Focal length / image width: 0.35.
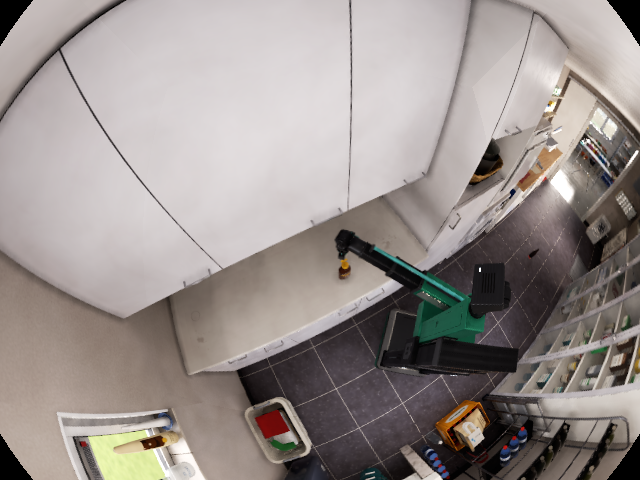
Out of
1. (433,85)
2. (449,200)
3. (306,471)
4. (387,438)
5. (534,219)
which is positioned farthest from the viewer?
(534,219)

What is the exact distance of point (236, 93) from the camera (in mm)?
398

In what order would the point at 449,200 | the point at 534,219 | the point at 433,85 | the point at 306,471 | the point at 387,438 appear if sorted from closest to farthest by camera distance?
the point at 433,85, the point at 449,200, the point at 306,471, the point at 387,438, the point at 534,219

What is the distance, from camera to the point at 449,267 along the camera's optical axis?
222.4 cm

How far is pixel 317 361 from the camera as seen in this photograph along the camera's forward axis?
186.9 centimetres

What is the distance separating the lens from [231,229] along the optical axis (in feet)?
2.41

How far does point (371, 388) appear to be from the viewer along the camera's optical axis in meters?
1.70

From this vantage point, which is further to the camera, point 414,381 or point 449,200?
point 414,381

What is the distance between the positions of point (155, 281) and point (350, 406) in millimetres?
1856

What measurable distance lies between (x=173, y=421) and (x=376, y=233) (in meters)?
1.63

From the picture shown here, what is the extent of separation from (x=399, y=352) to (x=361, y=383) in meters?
0.80

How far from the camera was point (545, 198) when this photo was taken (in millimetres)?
2634

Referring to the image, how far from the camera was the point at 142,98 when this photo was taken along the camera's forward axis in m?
0.29

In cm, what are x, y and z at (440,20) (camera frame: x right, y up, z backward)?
(36.5, 66.5, -37.6)

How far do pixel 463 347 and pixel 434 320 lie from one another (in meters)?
0.19

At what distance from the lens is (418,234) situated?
138.7cm

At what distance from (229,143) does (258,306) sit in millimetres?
1013

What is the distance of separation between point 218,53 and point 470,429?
2.51 metres

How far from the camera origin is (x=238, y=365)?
5.067ft

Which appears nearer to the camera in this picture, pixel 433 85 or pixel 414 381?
pixel 433 85

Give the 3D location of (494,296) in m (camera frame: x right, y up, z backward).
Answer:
(0.427, -0.138, -0.424)

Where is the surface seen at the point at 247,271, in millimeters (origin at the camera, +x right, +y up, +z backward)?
(-466, -202, -1389)

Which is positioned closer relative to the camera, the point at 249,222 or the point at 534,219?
the point at 249,222
